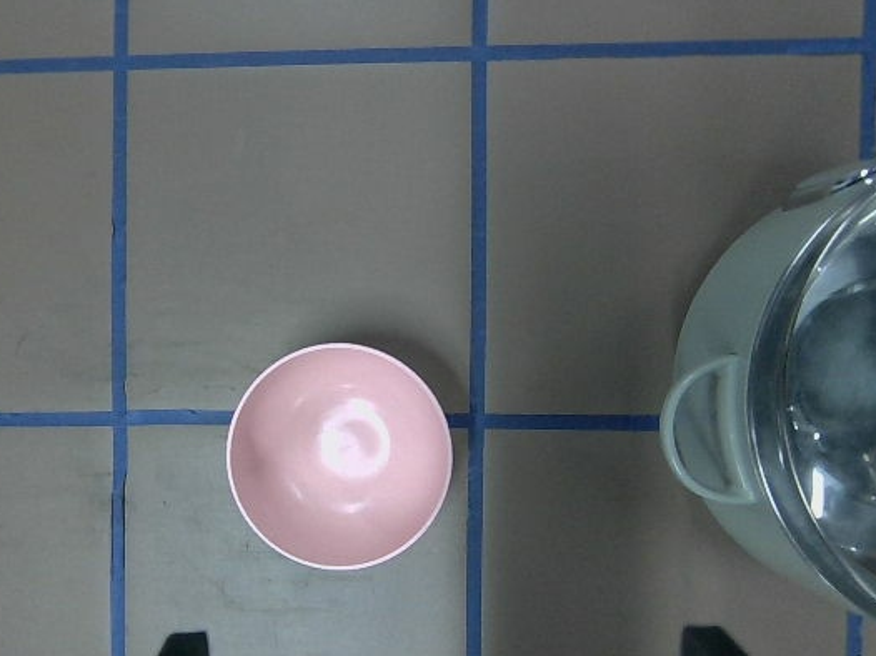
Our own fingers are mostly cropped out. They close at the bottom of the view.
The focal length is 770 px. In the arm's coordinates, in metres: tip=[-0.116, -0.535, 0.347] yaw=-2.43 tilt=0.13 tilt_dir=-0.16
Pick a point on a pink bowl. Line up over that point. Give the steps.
Pink bowl: at (338, 447)
Spot straight below the gripper: (444, 466)
Gap right in the picture ≈ -0.069 m
Gap up in the picture ≈ 0.007 m
Picture right, in the arm's axes = (cos(yaw), sin(yaw)) = (cos(-2.43), sin(-2.43)) = (-0.757, -0.653)
Picture up, in the arm's axes = (-sin(yaw), cos(yaw)) = (0.653, -0.757)
Move = gap right * picture right + gap up * picture up = -0.069 * (-0.757, -0.653) + 0.007 * (0.653, -0.757) = (0.057, 0.040) m
Goal = tip + move = (-0.116, -0.535) + (0.057, 0.040) = (-0.059, -0.495) m
Distance to move = sqrt(0.057^2 + 0.040^2) = 0.070 m
Lined up already (within 0.02 m)? 0.070 >= 0.02, so no
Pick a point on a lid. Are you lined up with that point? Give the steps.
Lid: at (828, 422)
Spot straight below the gripper: (444, 466)
Gap right in the picture ≈ 0.216 m
Gap up in the picture ≈ 0.026 m
Picture right, in the arm's axes = (cos(yaw), sin(yaw)) = (cos(-2.43), sin(-2.43)) = (-0.757, -0.653)
Picture up, in the arm's axes = (-sin(yaw), cos(yaw)) = (0.653, -0.757)
Move = gap right * picture right + gap up * picture up = 0.216 * (-0.757, -0.653) + 0.026 * (0.653, -0.757) = (-0.147, -0.161) m
Goal = tip + move = (-0.116, -0.535) + (-0.147, -0.161) = (-0.263, -0.696) m
Distance to move = sqrt((-0.147)^2 + (-0.161)^2) = 0.218 m
Lined up (within 0.02 m)? 0.218 >= 0.02, so no
